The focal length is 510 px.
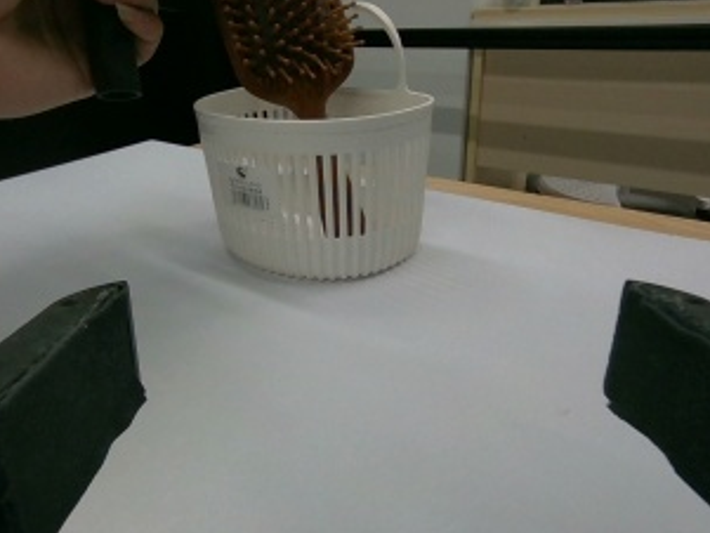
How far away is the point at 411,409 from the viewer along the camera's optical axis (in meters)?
0.224

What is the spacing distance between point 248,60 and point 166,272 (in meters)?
0.150

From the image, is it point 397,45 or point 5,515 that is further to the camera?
point 397,45

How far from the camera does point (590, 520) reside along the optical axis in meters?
0.176

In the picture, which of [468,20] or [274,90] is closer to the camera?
[274,90]

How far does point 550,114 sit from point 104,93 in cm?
130.9

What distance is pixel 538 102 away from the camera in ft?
4.484

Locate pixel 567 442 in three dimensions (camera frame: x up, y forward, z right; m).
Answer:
(-0.070, 0.207, 0.084)

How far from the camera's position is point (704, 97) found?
46.02 inches

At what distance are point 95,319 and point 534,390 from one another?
203mm

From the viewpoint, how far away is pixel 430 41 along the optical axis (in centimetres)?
115.0

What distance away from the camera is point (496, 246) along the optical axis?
370mm

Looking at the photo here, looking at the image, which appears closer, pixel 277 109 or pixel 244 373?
pixel 244 373

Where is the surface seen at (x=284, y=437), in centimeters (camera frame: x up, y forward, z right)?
(-7.1, 20.9, -2.9)

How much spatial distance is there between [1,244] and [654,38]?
1046 millimetres

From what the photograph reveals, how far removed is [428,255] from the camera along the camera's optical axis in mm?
357

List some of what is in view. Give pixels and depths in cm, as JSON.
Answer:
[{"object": "basket", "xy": [317, 185], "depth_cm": 29.1}, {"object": "hairbrush", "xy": [293, 38], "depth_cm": 31.9}]

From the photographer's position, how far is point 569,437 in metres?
0.209
